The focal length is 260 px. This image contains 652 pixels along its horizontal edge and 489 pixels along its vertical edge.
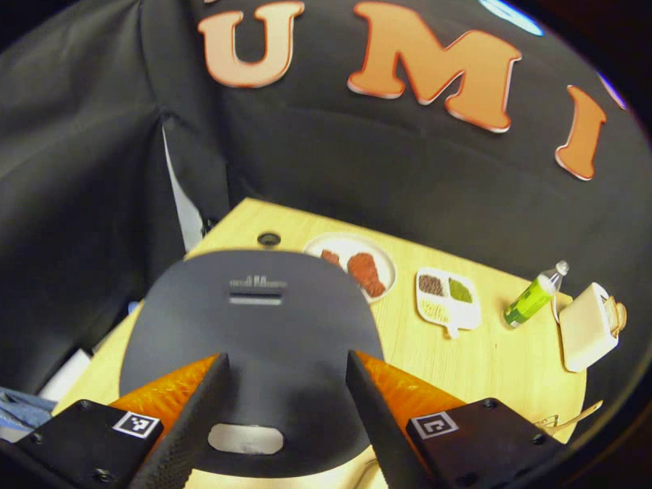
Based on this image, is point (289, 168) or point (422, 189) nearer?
point (422, 189)

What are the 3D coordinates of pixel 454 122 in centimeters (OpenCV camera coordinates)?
(27.5, -28.1, 42.3)

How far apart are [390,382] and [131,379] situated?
18.4 cm

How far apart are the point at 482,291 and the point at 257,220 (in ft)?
2.00

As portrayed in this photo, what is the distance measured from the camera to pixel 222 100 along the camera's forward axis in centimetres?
58.5

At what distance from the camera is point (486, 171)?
1.487ft

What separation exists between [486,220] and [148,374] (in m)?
0.66

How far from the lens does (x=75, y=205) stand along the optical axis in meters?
0.44

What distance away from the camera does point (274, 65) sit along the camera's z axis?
460 mm

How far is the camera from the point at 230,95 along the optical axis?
56.0 cm

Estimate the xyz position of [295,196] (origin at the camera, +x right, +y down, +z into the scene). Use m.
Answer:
(-0.086, -0.158, 0.723)

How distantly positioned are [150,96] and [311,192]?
67.4cm

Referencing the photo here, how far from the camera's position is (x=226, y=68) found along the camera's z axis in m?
0.49

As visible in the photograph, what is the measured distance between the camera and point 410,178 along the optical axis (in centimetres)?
54.8

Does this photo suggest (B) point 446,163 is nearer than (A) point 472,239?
Yes

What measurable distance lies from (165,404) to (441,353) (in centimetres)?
42.5

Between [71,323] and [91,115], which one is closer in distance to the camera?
[91,115]

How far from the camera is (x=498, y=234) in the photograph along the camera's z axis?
1.700 feet

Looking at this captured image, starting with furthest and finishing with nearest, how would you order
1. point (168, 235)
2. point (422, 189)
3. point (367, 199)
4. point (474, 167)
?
point (168, 235)
point (367, 199)
point (422, 189)
point (474, 167)

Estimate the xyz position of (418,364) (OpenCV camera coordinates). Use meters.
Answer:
(0.159, 0.216, 0.355)

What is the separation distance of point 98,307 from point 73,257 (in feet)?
0.88

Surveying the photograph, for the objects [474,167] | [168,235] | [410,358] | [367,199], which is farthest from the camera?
[168,235]

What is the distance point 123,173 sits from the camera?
59.3 cm
